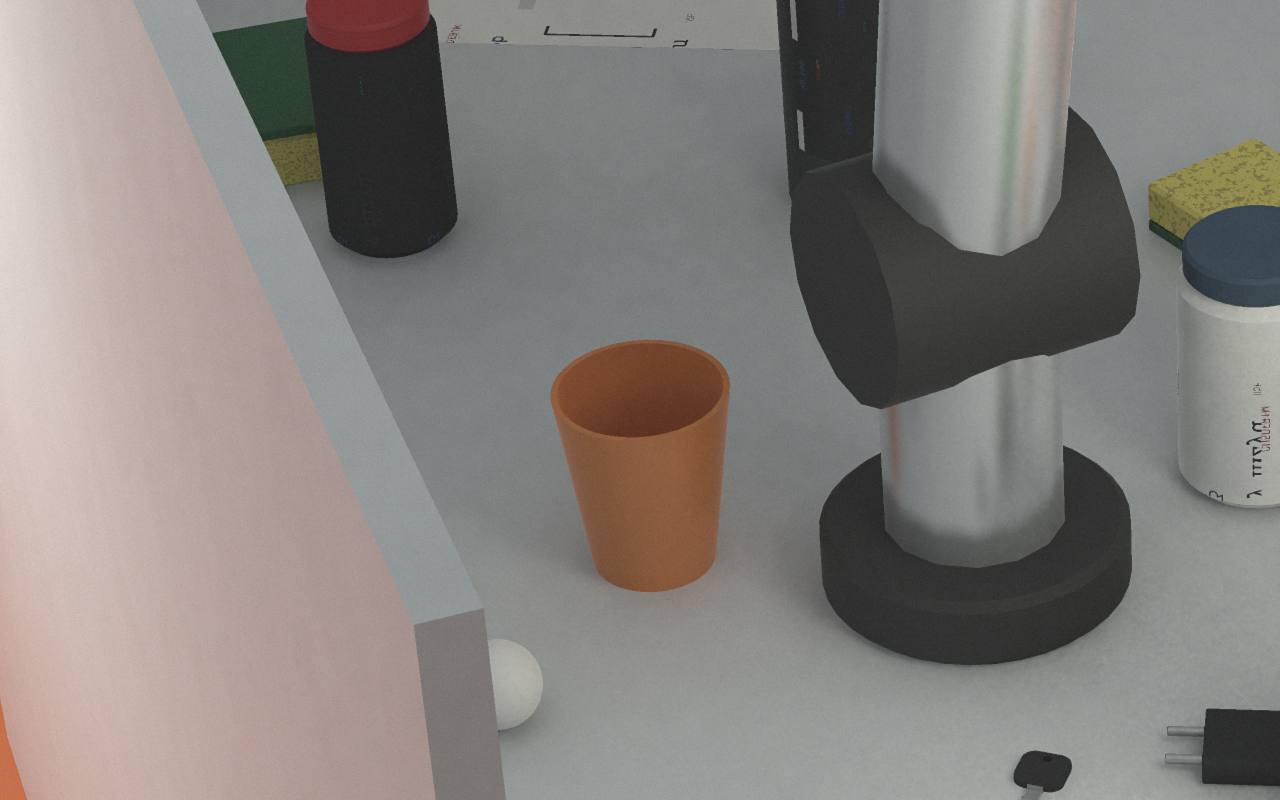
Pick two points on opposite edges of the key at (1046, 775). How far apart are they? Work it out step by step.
Real size ≈ 2.3 cm
Endpoints: (1014, 775), (1068, 775)
Size in the image = 1068 - 1014 = 54 px
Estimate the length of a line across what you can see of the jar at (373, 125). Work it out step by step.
Real size ≈ 6.5 cm
Endpoints: (317, 132), (446, 118)
Size in the image = √((446 - 317)² + (132 - 118)²) = 130 px
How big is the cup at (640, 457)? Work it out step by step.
Real size ≈ 11.5 cm
Endpoints: (640, 340), (640, 591)
Size in the image = 591 - 340 = 251 px
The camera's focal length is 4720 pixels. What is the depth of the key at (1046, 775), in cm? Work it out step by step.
Distance = focal length × real size / size in the image = 4720 × 2.3 / 54 = 201.0 cm
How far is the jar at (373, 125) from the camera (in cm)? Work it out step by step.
Distance = focal length × real size / size in the image = 4720 × 6.5 / 130 = 236.0 cm
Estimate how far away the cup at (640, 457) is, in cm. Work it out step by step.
Distance = focal length × real size / size in the image = 4720 × 11.5 / 251 = 216.3 cm
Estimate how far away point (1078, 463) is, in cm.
215.1
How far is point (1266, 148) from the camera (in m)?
2.378
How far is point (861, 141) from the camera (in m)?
2.363
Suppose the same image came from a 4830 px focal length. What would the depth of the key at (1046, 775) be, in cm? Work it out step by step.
Distance = focal length × real size / size in the image = 4830 × 2.3 / 54 = 205.7 cm
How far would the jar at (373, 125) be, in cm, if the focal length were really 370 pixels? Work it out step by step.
Distance = focal length × real size / size in the image = 370 × 6.5 / 130 = 18.5 cm
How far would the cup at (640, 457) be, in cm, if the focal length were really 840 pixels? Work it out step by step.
Distance = focal length × real size / size in the image = 840 × 11.5 / 251 = 38.5 cm
